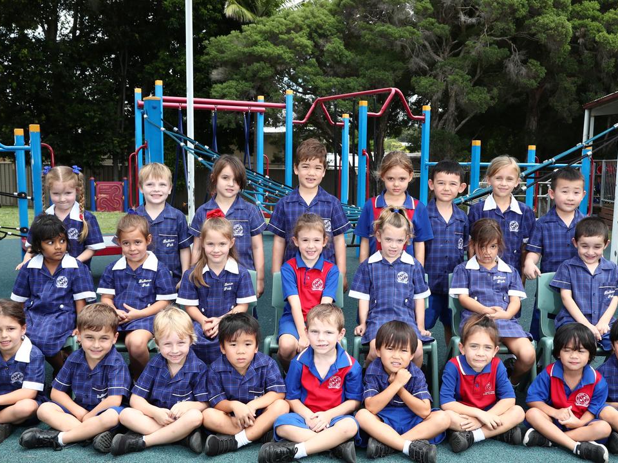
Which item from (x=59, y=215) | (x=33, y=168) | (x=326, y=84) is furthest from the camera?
(x=326, y=84)

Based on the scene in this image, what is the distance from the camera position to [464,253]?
3609 millimetres

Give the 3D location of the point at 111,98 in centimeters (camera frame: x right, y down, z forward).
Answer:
(-660, -444, 1871)

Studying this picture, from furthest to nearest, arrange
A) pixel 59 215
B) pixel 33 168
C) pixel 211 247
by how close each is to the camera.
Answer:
1. pixel 33 168
2. pixel 59 215
3. pixel 211 247

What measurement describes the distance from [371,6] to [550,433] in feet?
50.3

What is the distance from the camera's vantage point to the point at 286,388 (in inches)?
106

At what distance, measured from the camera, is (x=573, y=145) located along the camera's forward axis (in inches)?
658

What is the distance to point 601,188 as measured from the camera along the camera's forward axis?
1283 centimetres

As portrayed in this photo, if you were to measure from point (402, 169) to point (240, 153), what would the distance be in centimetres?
1813

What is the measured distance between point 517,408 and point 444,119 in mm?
14364

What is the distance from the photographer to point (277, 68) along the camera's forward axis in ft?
51.6

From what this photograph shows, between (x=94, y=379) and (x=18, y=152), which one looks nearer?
(x=94, y=379)

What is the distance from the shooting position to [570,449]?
2.49 metres

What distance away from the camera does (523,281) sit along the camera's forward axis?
3.81m

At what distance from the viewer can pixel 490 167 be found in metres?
3.54

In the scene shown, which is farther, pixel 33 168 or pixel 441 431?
pixel 33 168

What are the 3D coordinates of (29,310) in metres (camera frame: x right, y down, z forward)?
(-1.55, 0.44, 3.12)

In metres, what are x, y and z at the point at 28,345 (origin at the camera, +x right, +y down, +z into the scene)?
(-1.39, 0.57, 2.79)

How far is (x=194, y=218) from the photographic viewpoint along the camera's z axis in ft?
11.8

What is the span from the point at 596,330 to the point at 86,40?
753 inches

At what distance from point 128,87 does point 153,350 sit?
17856 mm

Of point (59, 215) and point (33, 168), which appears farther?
point (33, 168)

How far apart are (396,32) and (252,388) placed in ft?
46.4
